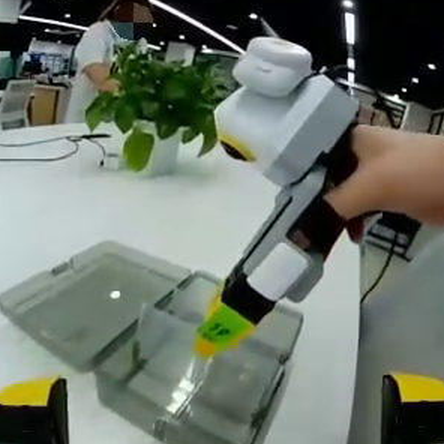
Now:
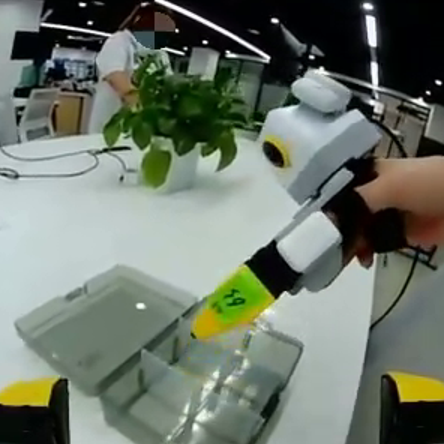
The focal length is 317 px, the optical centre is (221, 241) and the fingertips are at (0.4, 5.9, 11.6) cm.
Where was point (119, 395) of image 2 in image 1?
[114, 370]
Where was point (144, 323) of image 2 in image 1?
[135, 297]
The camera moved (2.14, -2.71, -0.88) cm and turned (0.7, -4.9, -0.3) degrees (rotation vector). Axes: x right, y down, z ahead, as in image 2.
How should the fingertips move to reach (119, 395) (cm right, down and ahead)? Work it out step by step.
In image 1: (114, 370)
Lens distortion: too large to triangulate
Depth by eye ≈ 22.8 cm
Right of the camera ≈ -8.3 cm
Down from the camera ≈ 12.6 cm
Offset = (right, down, depth) − fingertips = (-8.3, 12.6, 22.8) − (0.4, 5.9, 11.6) = (-8.7, 6.7, 11.2) cm
If I closed now, would that point be between the fingertips? no
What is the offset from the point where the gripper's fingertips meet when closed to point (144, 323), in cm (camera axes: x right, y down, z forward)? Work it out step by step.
In image 1: (135, 297)
Lens distortion: too large to triangulate
Depth by eye ≈ 30.6 cm
Right of the camera ≈ -7.7 cm
Down from the camera ≈ 8.3 cm
Offset = (right, down, depth) − fingertips = (-7.7, 8.3, 30.6) − (0.4, 5.9, 11.6) = (-8.1, 2.4, 19.0) cm
If I closed now, would that point be between the fingertips? no
